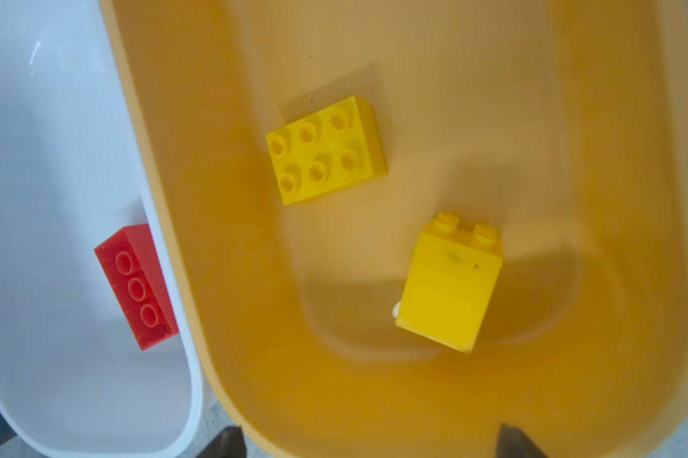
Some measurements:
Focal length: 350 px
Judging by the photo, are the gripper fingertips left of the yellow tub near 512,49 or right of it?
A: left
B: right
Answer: A: left
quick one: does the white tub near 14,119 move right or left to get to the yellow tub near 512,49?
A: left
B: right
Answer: B: right
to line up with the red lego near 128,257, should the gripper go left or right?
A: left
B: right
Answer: A: left
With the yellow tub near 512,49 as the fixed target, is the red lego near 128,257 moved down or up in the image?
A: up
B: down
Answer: A: up
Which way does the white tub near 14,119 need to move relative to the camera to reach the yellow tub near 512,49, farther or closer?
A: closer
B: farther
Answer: A: closer
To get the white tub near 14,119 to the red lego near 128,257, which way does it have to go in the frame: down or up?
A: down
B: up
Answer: A: down
